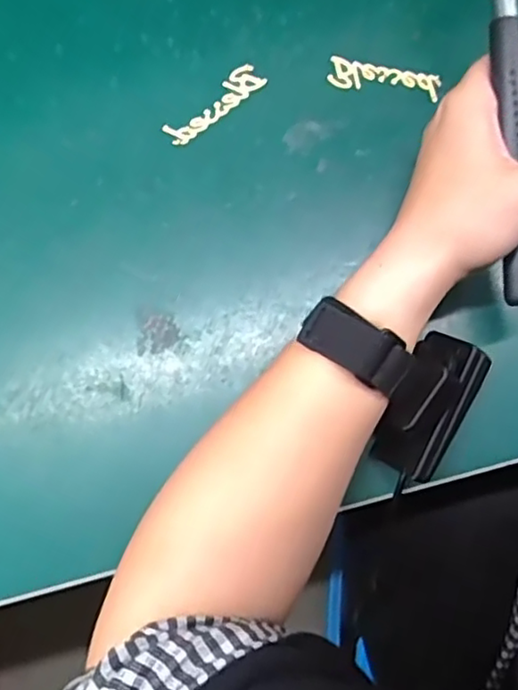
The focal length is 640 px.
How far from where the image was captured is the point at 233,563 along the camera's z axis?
27.1cm

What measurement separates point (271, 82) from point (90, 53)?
4.48 inches

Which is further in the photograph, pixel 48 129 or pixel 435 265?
pixel 48 129

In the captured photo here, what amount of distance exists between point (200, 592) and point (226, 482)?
1.66 inches

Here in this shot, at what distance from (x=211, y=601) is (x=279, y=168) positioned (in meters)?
0.227

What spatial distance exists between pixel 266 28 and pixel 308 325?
21.1 cm

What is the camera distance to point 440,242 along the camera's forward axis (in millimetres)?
267

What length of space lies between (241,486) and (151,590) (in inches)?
2.03

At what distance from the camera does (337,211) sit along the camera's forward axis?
0.357 meters

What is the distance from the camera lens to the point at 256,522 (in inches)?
10.77

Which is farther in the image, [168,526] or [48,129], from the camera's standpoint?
[48,129]

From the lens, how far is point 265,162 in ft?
1.194

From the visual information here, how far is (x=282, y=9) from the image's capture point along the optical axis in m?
0.370

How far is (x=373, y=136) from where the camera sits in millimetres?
352

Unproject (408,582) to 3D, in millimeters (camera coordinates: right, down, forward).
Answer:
(100, 156, 439)

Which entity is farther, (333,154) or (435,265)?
(333,154)

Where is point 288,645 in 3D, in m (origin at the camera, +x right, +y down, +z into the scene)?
(0.011, 0.107, 0.244)

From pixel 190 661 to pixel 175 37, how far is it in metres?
0.331

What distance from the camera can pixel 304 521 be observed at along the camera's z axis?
10.88 inches

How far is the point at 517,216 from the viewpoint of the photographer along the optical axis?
0.261m

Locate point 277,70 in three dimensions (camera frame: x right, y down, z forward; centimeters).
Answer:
(1.1, -16.5, 36.5)
